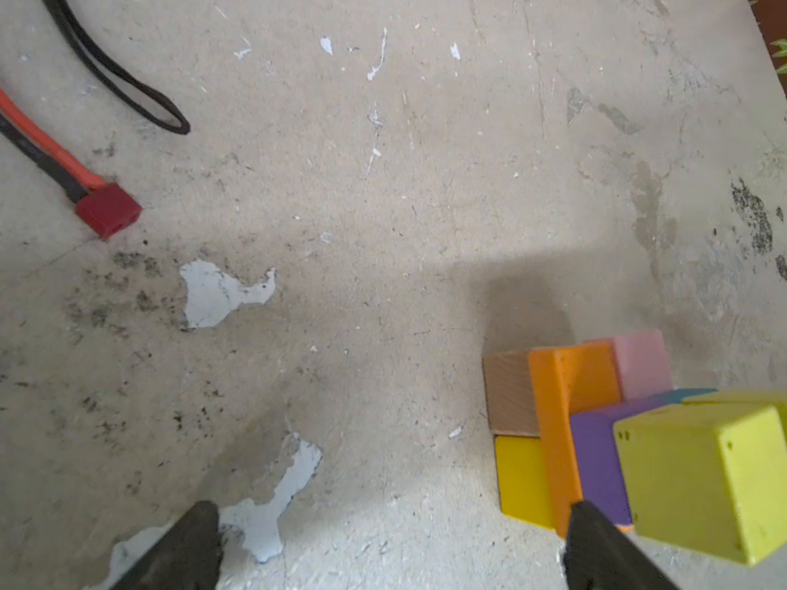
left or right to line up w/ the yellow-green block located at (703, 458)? Right.
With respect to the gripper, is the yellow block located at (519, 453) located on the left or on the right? Right.
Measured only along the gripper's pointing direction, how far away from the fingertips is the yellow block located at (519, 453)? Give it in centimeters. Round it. About 6 centimeters.
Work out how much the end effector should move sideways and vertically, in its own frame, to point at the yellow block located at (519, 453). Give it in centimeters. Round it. 5 centimeters right and 4 centimeters down.
